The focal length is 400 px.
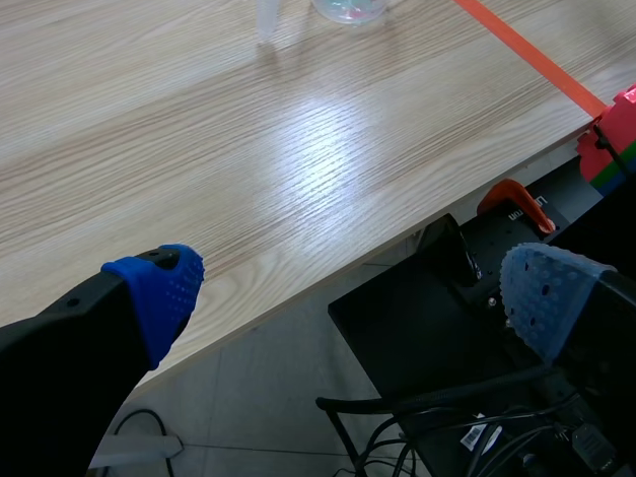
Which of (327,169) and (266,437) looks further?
(266,437)

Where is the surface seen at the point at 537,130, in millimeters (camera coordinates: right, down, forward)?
(173, -86, 313)

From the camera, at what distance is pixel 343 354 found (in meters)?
0.997

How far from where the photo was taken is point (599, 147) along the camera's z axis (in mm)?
315

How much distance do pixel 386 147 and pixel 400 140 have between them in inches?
0.50

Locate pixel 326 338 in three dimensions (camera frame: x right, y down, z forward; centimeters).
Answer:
(2.1, 25.6, 101.4)

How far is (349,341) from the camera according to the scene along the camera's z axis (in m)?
0.485

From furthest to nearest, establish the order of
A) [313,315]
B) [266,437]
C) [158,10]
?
[313,315] > [266,437] > [158,10]

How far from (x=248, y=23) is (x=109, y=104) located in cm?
14.3

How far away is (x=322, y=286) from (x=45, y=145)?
0.238m

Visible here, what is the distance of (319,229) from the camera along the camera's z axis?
27.3 centimetres

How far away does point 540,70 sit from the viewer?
0.343 m

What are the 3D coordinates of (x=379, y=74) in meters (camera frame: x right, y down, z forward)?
(0.052, -0.139, 0.338)

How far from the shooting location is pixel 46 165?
29.5 centimetres

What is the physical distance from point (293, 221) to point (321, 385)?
2.572ft

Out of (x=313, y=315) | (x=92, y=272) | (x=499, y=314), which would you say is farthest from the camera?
(x=313, y=315)

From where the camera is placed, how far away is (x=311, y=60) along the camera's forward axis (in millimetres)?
345

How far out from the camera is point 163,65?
342 millimetres

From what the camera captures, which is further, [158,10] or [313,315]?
[313,315]

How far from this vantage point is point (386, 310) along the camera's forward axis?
491 mm

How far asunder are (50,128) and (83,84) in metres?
0.049

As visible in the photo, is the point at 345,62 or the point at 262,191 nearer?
the point at 262,191

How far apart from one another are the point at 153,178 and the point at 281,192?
0.094m
